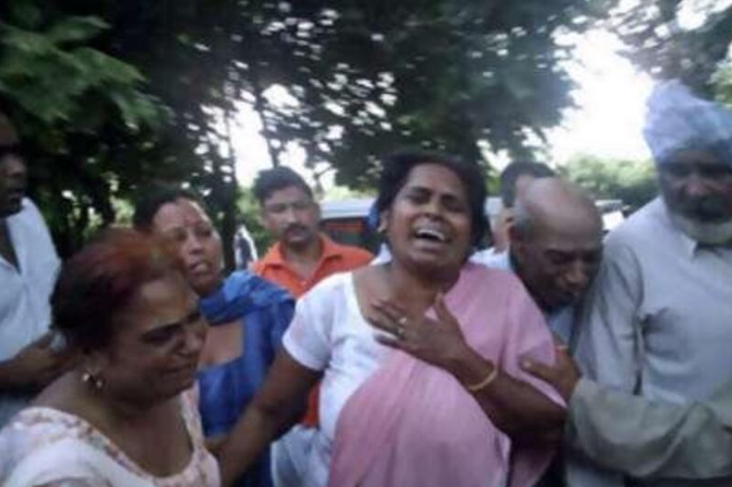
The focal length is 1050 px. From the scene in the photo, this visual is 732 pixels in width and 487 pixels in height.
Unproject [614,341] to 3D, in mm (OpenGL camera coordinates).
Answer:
(612, -242, -2589)

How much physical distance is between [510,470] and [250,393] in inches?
36.8

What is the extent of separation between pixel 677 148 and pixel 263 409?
126 centimetres

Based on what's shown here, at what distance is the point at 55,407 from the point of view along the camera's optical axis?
77.1 inches

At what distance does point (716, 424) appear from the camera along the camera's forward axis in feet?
7.87

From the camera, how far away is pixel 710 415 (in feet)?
7.89

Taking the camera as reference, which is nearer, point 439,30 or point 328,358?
point 328,358

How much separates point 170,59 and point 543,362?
2.85 metres

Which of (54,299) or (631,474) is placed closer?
(54,299)

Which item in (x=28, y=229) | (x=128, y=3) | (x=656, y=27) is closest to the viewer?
(x=28, y=229)

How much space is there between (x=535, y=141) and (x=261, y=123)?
1.65m

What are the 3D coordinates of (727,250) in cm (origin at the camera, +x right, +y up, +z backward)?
(89, -2, -259)

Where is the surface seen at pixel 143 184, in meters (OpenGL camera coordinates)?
(-1.01, 0.26, -4.75)

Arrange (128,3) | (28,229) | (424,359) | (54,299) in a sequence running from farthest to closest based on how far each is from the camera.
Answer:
(128,3), (28,229), (424,359), (54,299)

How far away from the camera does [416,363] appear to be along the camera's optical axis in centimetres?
259

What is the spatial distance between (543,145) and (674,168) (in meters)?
3.05

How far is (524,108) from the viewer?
4867mm

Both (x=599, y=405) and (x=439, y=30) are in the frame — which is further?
(x=439, y=30)

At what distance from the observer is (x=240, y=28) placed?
202 inches

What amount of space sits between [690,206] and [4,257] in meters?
2.01

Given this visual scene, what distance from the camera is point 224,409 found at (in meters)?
3.20

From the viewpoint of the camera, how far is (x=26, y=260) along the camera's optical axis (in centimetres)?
325

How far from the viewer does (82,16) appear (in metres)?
3.75
